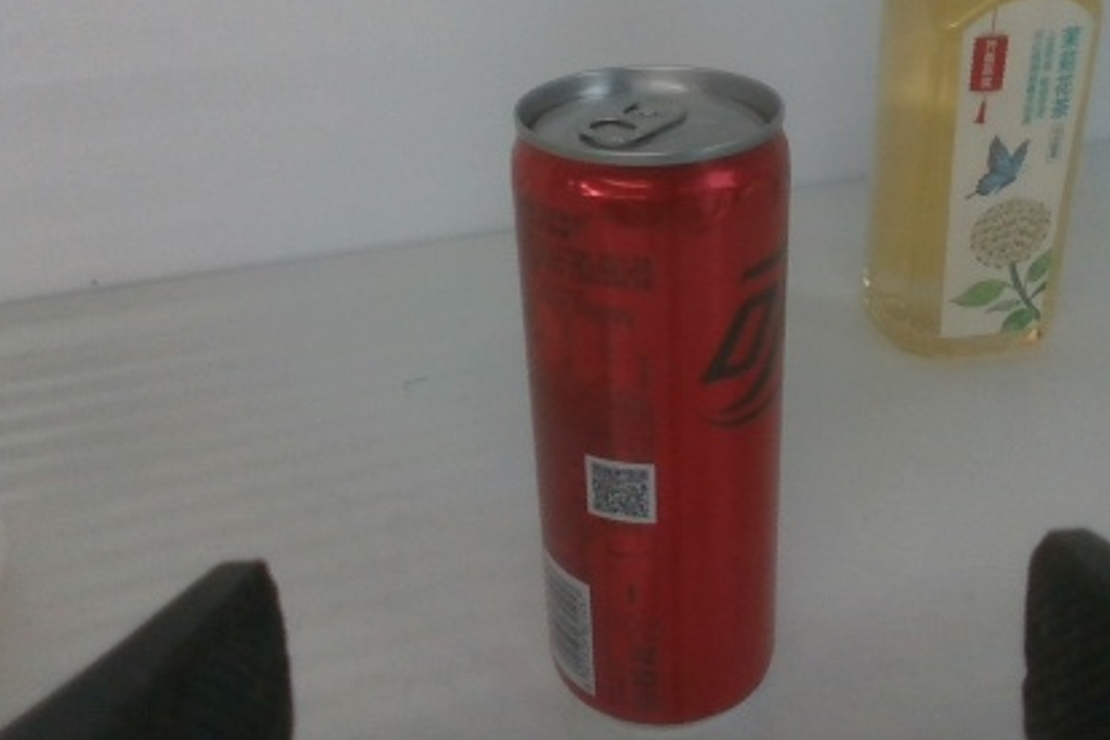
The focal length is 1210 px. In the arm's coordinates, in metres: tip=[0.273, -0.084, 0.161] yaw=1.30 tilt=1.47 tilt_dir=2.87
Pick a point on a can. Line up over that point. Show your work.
Can: pixel (647, 403)
Spot straight below the gripper: below the picture
Offset right in the picture ≈ 0.001 m
Offset up in the picture ≈ 0.107 m
Picture right, in the arm's axes = (cos(yaw), sin(yaw)) = (cos(1.30), sin(1.30)) = (0.267, 0.964)
Picture up, in the arm's axes = (-sin(yaw), cos(yaw)) = (-0.964, 0.267)
Move = offset right · picture right + offset up · picture up = 0.001 · (0.267, 0.964) + 0.107 · (-0.964, 0.267) = (-0.103, 0.030) m
New position = tip + move = (0.273, -0.084) + (-0.103, 0.030) = (0.170, -0.054) m
Length of the move = √((-0.103)² + 0.030²) = 0.107 m
Lined up before moving (within 0.02 m)? 0.107 ≥ 0.02, so no
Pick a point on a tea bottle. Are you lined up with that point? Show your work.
Tea bottle: pixel (988, 111)
Spot straight below the gripper: below the picture
Offset right in the picture ≈ 0.114 m
Offset up in the picture ≈ 0.283 m
Picture right, in the arm's axes = (cos(yaw), sin(yaw)) = (cos(1.30), sin(1.30)) = (0.267, 0.964)
Picture up, in the arm's axes = (-sin(yaw), cos(yaw)) = (-0.964, 0.267)
Move = offset right · picture right + offset up · picture up = 0.114 · (0.267, 0.964) + 0.283 · (-0.964, 0.267) = (-0.242, 0.185) m
New position = tip + move = (0.273, -0.084) + (-0.242, 0.185) = (0.031, 0.101) m
Length of the move = √((-0.242)² + 0.185²) = 0.305 m
Lined up (within 0.02 m)? 0.305 ≥ 0.02, so no
